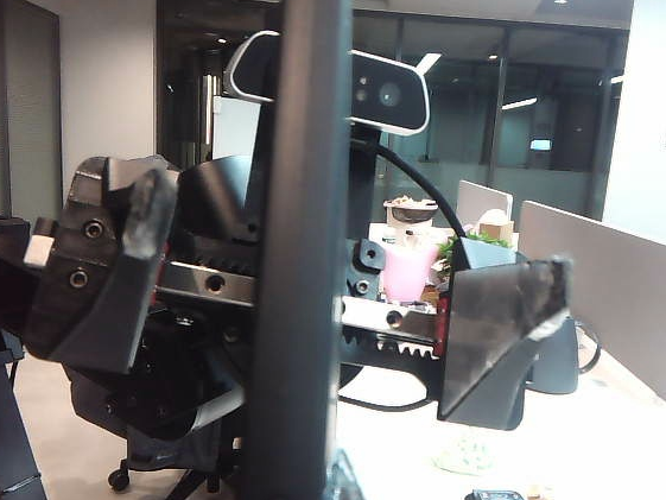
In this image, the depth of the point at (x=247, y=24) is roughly 5.14 metres.
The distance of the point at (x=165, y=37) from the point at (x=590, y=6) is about 3.93 metres.
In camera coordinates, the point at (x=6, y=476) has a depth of 0.43 metres.
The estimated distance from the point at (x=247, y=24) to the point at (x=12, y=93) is 2.10 metres.
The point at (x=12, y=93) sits 4.53 metres from the camera.
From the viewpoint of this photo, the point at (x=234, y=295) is 0.18 metres away.
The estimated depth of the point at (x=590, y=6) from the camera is 4.79 metres.
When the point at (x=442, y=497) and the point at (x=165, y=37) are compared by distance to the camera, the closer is the point at (x=442, y=497).
